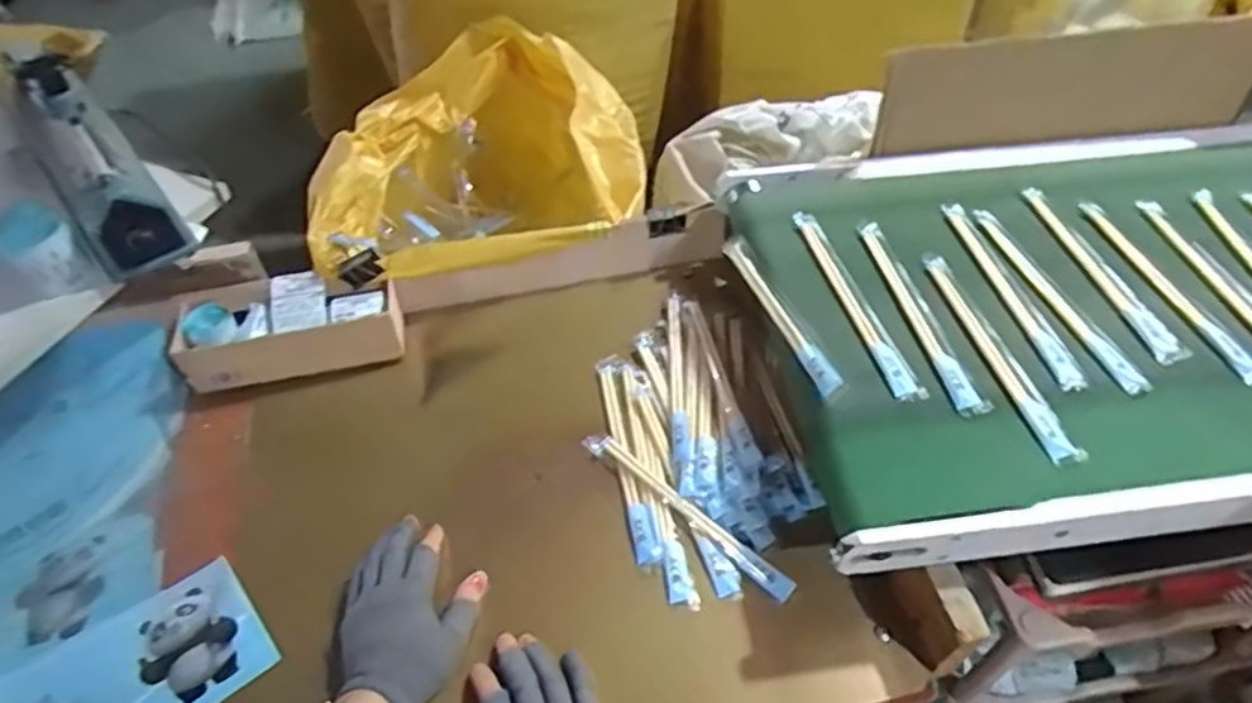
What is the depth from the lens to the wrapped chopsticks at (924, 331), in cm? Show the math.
Opposite edges: (858, 225), (977, 414)
True size parallel to the image plane ≈ 19.3 cm
Size in pixels = √((977 − 858)² + (414 − 225)²) = 223 px
Focal length ≈ 760 px
Distance = focal length × true size / size in pixels = 760 × 19.3 / 223 = 65.8 cm
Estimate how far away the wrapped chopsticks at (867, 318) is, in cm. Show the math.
Opposite edges: (794, 214), (914, 400)
True size parallel to the image plane ≈ 19.5 cm
Size in pixels = √((914 − 794)² + (400 − 214)²) = 221 px
Distance = focal length × true size / size in pixels = 760 × 19.5 / 221 = 67.1 cm
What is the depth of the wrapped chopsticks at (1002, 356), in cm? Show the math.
Opposite edges: (922, 258), (1073, 463)
True size parallel to the image plane ≈ 20.9 cm
Size in pixels = √((1073 − 922)² + (463 − 258)²) = 255 px
Distance = focal length × true size / size in pixels = 760 × 20.9 / 255 = 62.3 cm
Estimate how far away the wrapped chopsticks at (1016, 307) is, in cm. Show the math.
Opposite edges: (952, 205), (1080, 391)
True size parallel to the image plane ≈ 19.9 cm
Size in pixels = √((1080 − 952)² + (391 − 205)²) = 226 px
Distance = focal length × true size / size in pixels = 760 × 19.9 / 226 = 66.9 cm
